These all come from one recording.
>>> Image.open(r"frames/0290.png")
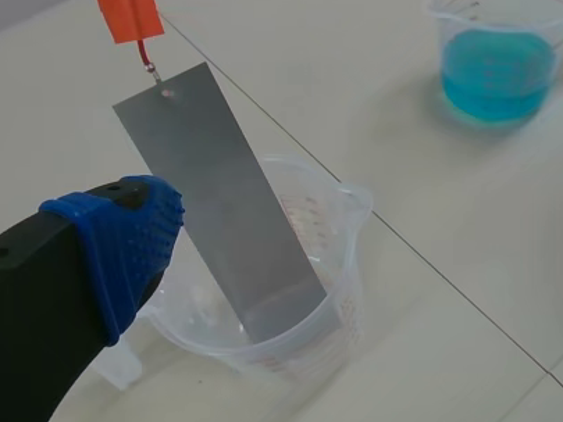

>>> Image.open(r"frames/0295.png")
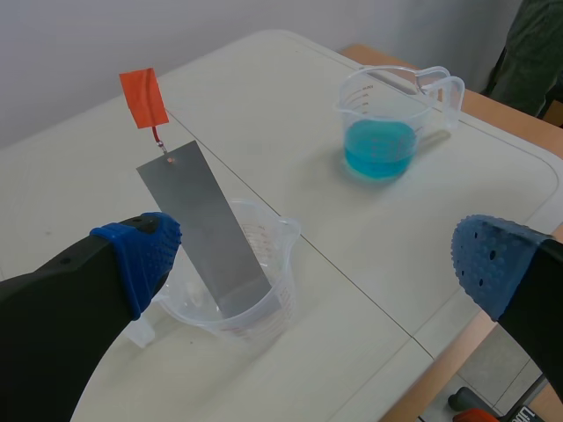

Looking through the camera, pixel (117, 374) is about 27 centimeters away.
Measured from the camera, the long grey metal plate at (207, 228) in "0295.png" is 25 centimeters away.
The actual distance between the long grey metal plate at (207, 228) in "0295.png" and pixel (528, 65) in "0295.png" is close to 170 centimeters.
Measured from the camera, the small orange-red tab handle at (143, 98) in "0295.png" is 21 centimeters away.
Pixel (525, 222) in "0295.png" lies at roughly 32 centimeters from the camera.
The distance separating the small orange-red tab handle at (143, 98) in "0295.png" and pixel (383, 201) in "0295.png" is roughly 24 centimeters.
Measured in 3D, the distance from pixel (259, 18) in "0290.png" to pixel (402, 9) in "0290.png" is 12 centimeters.
